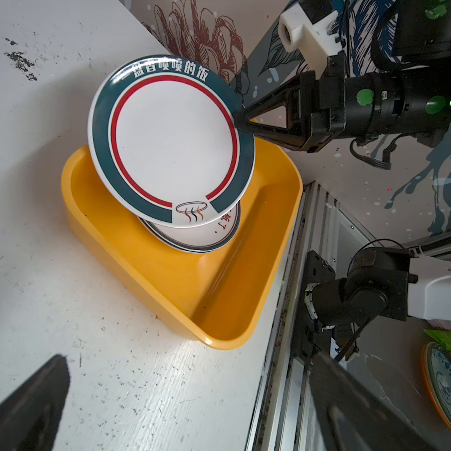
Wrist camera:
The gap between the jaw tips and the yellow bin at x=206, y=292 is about 24.9 centimetres.
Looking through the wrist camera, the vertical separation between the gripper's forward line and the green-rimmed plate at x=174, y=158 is 2.0 centimetres up.
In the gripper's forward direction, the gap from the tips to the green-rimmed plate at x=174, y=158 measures 21.3 centimetres.
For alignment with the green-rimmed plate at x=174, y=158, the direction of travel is left.
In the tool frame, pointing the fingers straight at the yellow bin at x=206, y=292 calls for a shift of 2.7 centimetres right and 14.5 centimetres down.
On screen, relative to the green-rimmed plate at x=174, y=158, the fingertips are lower.
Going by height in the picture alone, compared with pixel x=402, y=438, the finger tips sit higher.
